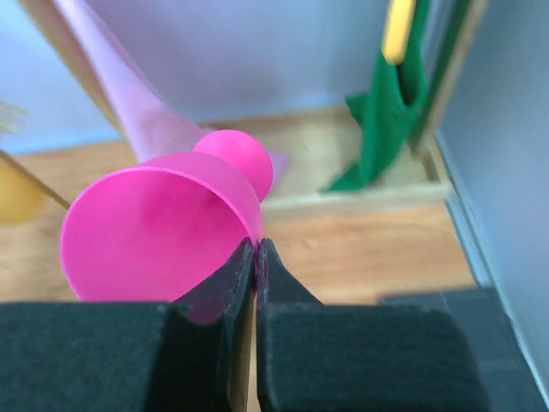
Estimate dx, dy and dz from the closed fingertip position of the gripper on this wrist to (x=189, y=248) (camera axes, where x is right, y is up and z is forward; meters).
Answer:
(-0.042, -0.006, 0.045)

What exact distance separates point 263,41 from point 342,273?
454 millimetres

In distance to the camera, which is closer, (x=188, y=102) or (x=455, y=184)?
(x=455, y=184)

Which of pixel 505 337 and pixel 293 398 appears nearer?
pixel 293 398

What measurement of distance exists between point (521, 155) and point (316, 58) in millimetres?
406

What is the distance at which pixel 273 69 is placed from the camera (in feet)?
2.252

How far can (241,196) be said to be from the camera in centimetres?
14.1

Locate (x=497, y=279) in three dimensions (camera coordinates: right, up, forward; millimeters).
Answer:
(344, -115, 502)

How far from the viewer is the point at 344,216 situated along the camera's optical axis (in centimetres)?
62.0

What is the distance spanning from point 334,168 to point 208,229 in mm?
503

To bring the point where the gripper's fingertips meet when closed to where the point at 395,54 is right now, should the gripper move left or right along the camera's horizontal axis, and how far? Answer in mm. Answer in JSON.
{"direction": "right", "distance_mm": 105}

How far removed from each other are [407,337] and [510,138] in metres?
0.547

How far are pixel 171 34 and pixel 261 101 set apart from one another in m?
0.232

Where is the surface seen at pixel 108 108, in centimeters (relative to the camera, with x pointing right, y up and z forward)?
(-25.1, 14.6, 50.8)

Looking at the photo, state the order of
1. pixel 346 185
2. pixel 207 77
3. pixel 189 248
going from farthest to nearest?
pixel 207 77
pixel 346 185
pixel 189 248

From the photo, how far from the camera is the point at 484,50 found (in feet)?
1.617

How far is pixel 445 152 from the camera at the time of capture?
0.633 meters

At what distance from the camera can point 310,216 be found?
627 millimetres

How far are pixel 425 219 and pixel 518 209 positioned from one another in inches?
5.89

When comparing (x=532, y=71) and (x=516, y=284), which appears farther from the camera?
(x=516, y=284)

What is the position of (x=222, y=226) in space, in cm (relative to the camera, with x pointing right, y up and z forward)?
(-3.0, -1.4, 20.6)

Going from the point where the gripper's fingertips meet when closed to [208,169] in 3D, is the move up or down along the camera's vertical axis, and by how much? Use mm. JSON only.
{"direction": "up", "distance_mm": 34}

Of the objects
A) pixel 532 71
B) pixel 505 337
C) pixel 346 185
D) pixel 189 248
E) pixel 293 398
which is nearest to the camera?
pixel 293 398

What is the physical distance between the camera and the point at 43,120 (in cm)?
78.7

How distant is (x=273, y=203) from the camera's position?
59.7 centimetres

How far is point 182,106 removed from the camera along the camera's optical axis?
2.487ft

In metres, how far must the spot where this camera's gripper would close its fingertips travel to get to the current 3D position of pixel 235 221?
0.056
